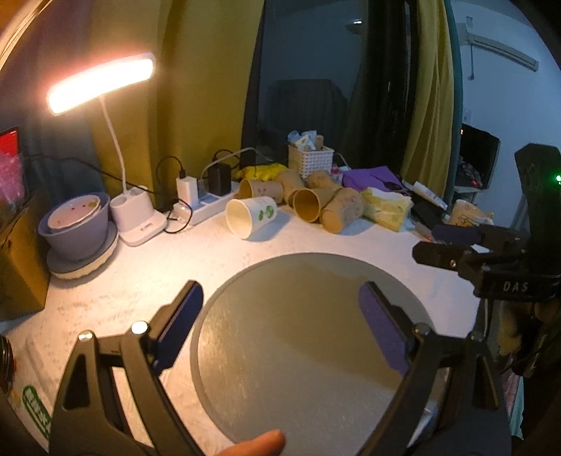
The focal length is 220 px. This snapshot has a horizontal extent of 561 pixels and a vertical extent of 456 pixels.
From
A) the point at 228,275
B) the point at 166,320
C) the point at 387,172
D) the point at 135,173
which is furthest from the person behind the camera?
the point at 387,172

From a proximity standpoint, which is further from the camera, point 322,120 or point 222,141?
point 322,120

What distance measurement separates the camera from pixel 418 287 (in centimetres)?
29.2

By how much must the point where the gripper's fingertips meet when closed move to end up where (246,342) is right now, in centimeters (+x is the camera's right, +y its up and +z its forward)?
(-3.6, -9.4, 8.4)

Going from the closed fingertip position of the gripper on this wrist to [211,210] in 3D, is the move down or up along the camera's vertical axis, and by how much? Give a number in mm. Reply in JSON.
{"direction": "up", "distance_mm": 71}

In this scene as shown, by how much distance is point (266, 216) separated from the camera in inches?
15.48

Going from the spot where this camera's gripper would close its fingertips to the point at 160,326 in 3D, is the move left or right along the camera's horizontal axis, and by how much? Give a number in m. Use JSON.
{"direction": "left", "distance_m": 0.049}

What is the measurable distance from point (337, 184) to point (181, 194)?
35.2 cm

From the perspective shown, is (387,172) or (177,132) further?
(387,172)

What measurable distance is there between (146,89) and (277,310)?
425 mm

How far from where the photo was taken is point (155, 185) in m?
0.398

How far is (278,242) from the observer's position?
1.263 ft

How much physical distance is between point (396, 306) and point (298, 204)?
38.3 cm

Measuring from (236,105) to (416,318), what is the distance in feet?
1.745

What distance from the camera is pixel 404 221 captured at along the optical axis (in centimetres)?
43.3

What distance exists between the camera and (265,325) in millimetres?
236

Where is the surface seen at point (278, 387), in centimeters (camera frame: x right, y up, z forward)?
(-0.1, -15.8, 17.0)

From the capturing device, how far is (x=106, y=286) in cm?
24.3

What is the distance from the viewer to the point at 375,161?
106.3 cm

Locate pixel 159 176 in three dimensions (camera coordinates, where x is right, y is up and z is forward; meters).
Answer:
(-0.255, 0.107, 0.399)

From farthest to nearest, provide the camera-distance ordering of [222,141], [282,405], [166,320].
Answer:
[222,141] → [282,405] → [166,320]

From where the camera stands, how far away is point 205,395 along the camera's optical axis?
0.152 metres

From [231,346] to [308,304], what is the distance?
11.4cm

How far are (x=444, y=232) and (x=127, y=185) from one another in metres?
0.518

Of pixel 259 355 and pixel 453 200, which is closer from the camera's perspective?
pixel 259 355

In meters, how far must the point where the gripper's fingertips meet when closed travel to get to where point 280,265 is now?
0.202

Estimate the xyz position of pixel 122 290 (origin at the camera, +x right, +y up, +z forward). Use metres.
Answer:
(-0.233, -0.093, 0.246)
